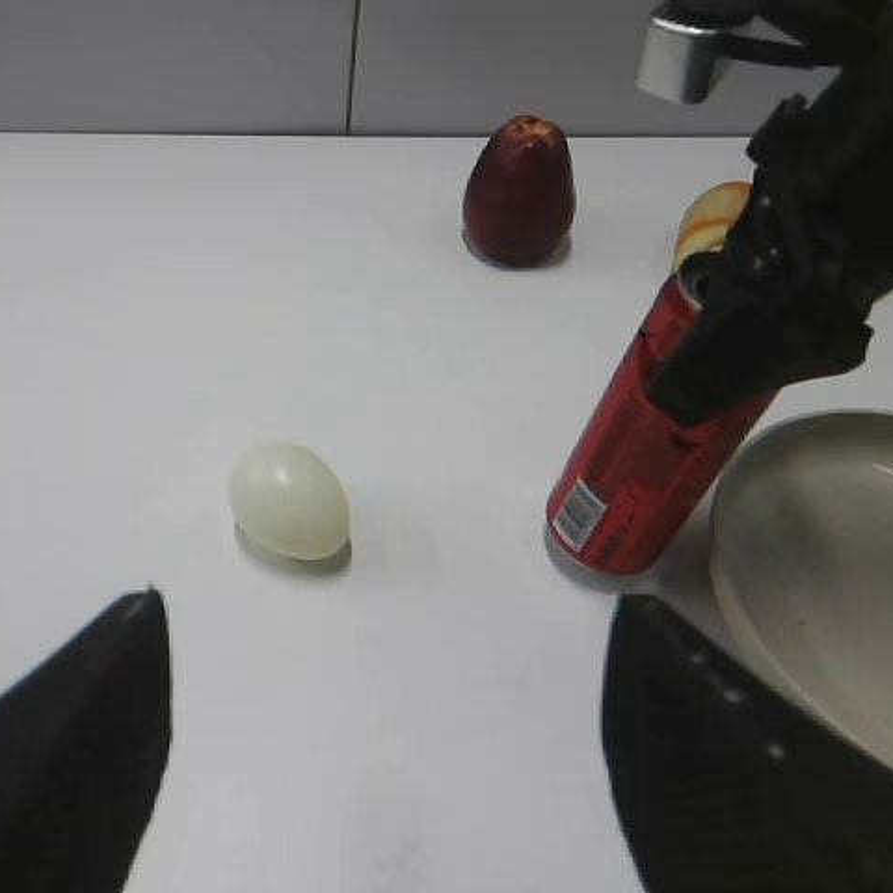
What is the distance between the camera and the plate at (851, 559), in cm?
The plate at (851, 559) sits about 40.0 cm away.

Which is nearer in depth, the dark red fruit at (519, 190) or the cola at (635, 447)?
It looks like the cola is nearer.

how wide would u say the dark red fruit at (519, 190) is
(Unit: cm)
6.4 cm, roughly.

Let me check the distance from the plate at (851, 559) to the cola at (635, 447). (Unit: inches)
About 5.4 in apart.

